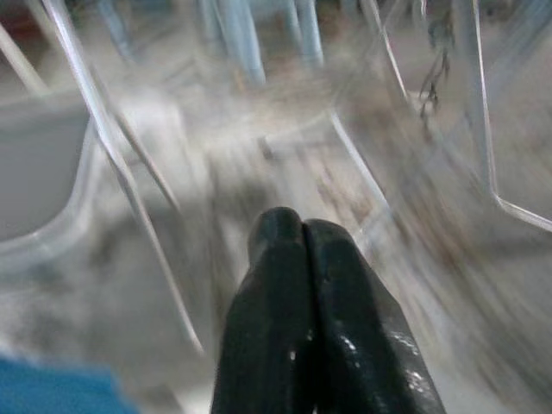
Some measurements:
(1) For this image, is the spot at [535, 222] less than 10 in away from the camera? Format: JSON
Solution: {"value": false}
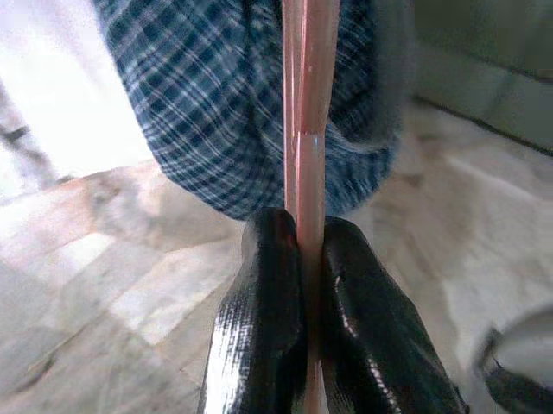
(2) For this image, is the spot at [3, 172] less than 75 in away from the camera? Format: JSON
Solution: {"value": true}
